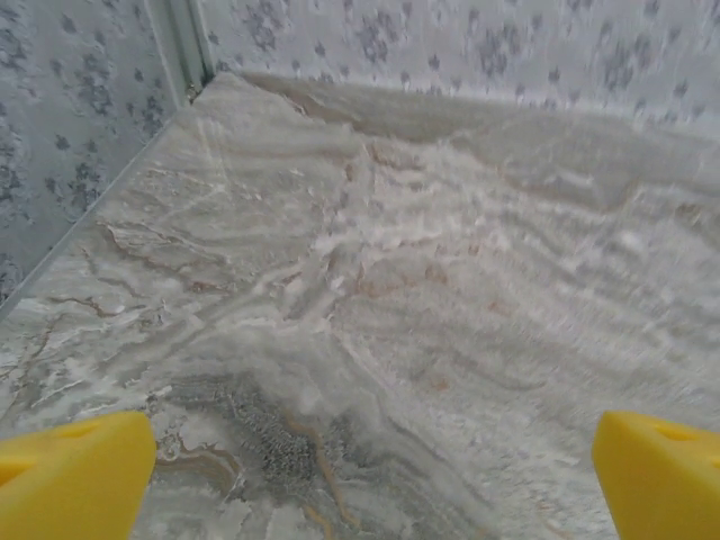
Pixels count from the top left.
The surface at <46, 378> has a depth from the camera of 8.8 in.
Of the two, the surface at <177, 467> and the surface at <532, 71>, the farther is the surface at <532, 71>.
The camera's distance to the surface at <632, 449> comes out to 3.2 in.
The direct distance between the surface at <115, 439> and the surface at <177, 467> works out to 5.3 in.
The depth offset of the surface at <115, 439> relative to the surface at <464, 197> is -9.5 in.
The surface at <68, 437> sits 3.1 in from the camera.
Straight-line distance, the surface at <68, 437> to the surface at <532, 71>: 18.0 in.
